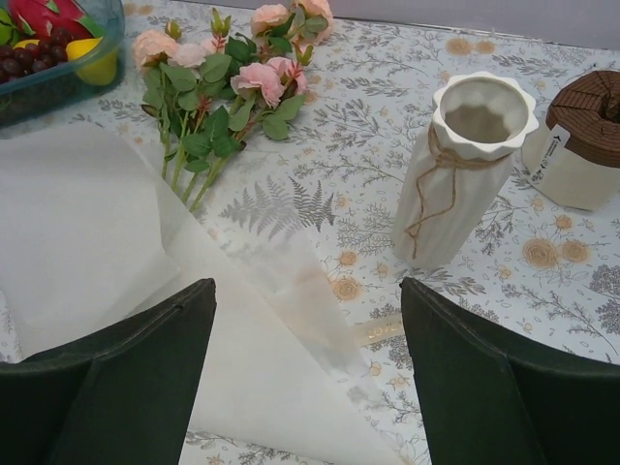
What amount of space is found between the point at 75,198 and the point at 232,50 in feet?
1.119

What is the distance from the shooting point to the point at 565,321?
42.7cm

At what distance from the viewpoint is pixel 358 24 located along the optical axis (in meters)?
0.642

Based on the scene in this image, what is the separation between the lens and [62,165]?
1.251ft

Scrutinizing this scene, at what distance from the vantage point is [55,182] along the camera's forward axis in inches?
15.09

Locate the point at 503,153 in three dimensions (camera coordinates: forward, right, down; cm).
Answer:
(25.8, 13.2, -5.7)

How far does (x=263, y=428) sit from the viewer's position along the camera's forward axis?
412mm

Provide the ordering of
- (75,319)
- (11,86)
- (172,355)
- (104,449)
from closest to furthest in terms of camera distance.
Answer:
(104,449) → (172,355) → (75,319) → (11,86)

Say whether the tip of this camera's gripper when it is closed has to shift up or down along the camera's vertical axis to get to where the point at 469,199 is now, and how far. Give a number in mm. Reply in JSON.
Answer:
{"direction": "up", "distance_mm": 50}

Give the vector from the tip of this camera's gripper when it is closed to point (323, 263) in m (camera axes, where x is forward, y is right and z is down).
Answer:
(0.331, 0.017, 0.014)

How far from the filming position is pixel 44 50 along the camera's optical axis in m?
0.569

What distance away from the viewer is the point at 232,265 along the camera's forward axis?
1.608 feet

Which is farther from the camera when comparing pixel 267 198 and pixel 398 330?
pixel 267 198

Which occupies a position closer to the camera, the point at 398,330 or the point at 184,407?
the point at 184,407

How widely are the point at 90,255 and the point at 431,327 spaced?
1.256 ft

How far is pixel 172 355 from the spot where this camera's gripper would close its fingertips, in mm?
60

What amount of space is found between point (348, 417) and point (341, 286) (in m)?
0.146

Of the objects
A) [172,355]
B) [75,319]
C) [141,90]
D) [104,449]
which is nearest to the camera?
[104,449]

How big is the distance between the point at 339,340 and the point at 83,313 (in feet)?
0.910

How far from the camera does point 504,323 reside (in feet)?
1.420

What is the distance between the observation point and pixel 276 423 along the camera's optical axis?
0.413 metres

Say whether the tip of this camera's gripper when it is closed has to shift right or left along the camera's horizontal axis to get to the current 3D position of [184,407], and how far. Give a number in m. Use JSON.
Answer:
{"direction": "left", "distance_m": 0.036}

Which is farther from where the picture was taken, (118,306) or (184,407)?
(118,306)

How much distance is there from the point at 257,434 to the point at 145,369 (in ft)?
1.220

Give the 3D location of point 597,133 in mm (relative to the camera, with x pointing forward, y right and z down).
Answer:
(393, 300, -108)

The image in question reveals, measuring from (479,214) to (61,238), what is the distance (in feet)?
1.346

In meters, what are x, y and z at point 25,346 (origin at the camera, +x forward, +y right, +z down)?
(0.400, -0.303, 0.116)
